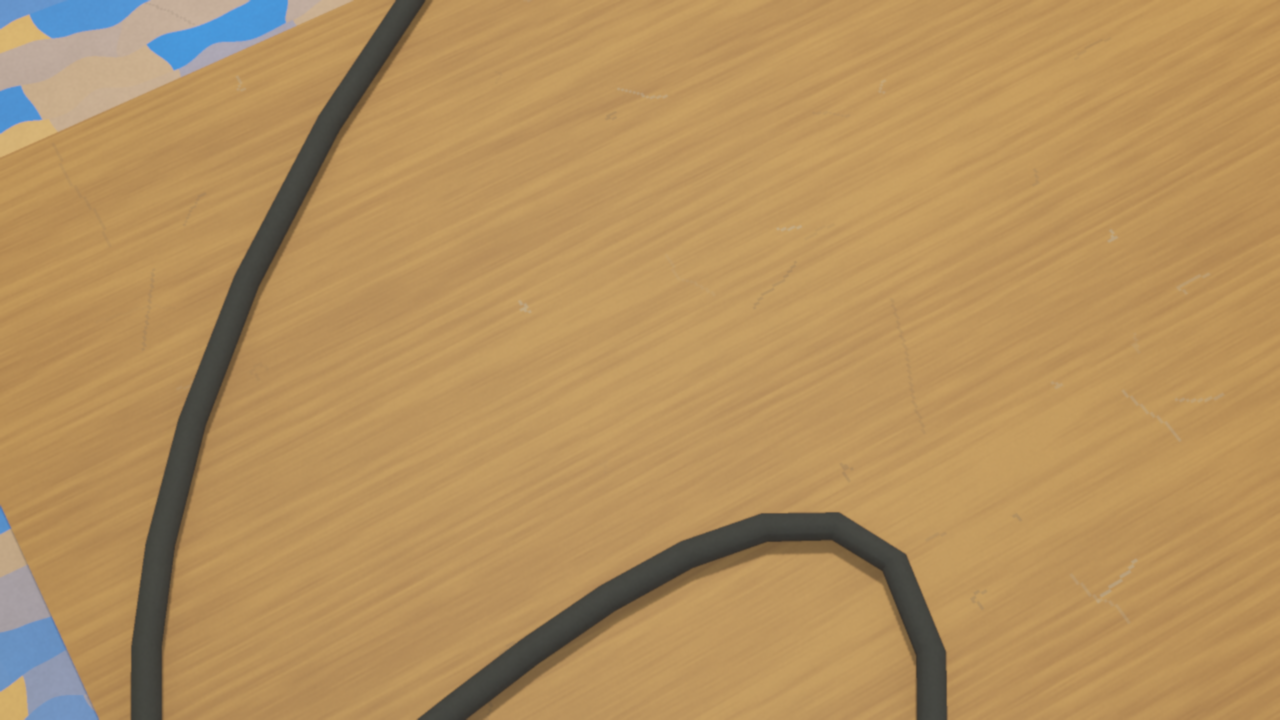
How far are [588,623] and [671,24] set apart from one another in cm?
12.7

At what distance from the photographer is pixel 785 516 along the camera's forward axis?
1.051 feet

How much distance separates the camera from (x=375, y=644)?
0.315 metres

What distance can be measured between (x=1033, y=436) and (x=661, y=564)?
0.071 meters

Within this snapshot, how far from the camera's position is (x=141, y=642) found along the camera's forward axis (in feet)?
1.016

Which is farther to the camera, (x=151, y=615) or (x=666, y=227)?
(x=666, y=227)

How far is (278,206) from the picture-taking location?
1.144ft

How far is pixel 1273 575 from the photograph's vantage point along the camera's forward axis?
32.1 cm

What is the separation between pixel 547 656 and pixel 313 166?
105mm

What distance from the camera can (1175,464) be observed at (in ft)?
1.083

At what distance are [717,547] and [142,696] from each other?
3.81 inches

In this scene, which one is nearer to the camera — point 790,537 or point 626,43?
point 790,537

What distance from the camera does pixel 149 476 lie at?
1.079ft

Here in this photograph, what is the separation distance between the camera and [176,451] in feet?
1.069

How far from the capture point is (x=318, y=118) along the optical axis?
0.358 metres

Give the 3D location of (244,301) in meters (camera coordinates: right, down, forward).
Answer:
(-0.071, -0.010, 0.340)

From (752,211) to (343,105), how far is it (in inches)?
3.15

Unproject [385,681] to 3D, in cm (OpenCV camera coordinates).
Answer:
(-4.2, 5.3, 31.2)

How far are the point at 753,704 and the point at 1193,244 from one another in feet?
0.398

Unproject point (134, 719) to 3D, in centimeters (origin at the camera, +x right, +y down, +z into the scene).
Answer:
(-8.1, 5.8, 30.4)
